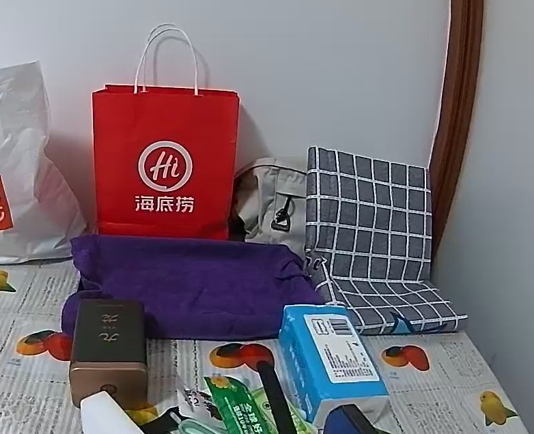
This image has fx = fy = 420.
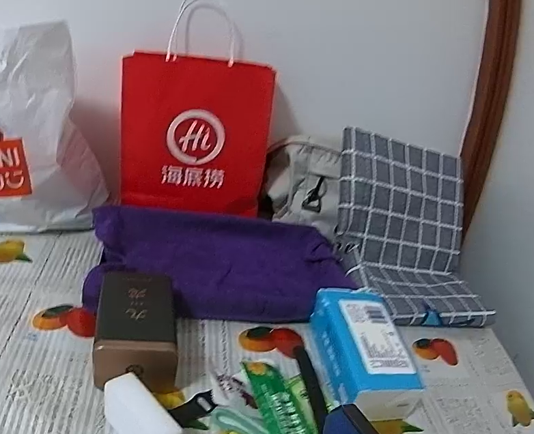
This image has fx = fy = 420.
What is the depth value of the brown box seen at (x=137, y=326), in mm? The camera is 374 mm from the brown box seen at (x=137, y=326).
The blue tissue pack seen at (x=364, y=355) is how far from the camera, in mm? I'd say 421 mm.
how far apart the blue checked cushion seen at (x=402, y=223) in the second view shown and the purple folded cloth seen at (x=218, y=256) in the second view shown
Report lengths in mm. 318 mm or so.
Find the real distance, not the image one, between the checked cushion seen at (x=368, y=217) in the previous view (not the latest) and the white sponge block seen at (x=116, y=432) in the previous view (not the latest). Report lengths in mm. Straight line: 544 mm.
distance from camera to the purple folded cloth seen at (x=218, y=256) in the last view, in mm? Around 623 mm.
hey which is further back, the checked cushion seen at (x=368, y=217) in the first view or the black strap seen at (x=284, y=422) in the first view It would be the checked cushion.
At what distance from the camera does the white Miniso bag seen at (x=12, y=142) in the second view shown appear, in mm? Around 478 mm.
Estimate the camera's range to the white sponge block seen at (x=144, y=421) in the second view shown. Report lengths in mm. 294 mm or so.
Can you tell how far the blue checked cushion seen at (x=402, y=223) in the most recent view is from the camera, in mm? I'd say 692 mm.
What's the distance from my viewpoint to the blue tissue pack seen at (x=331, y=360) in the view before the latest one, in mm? The camera is 451 mm from the blue tissue pack seen at (x=331, y=360) in the view before the latest one.
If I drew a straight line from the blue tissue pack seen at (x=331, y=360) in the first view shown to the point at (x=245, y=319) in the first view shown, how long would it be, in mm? About 130 mm.
